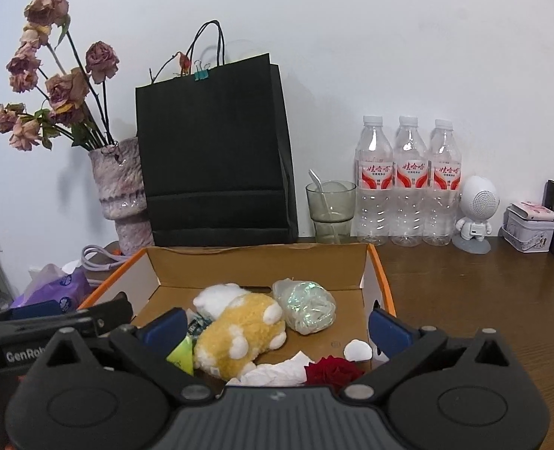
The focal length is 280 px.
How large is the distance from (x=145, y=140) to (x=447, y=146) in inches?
20.01

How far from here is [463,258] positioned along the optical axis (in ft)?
1.312

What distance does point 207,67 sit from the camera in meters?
0.458

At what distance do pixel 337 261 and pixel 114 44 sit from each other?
66.1cm

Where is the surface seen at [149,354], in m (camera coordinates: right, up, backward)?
(-0.037, -0.037, -0.068)

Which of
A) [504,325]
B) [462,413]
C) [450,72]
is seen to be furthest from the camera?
[450,72]

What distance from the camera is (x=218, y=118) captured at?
0.392 meters

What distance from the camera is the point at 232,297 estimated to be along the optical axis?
0.288 meters

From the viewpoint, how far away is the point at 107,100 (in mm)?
516

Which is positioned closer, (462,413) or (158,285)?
(462,413)

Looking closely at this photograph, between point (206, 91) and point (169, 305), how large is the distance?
1.065 ft

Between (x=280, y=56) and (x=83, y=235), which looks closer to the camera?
(x=280, y=56)

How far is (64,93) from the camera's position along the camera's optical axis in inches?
12.28

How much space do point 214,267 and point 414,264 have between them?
309 mm

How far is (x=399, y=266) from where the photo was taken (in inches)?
16.02

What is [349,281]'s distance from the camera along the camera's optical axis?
354mm

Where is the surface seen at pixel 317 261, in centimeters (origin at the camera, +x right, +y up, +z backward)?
(5.1, -4.7, -34.9)

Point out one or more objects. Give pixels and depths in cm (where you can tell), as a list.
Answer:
- glass [330,208]
- white figurine [476,214]: 39.6 cm
- green packet [182,356]: 21.7 cm
- tin [529,226]
- black paper bag [214,154]: 41.2 cm
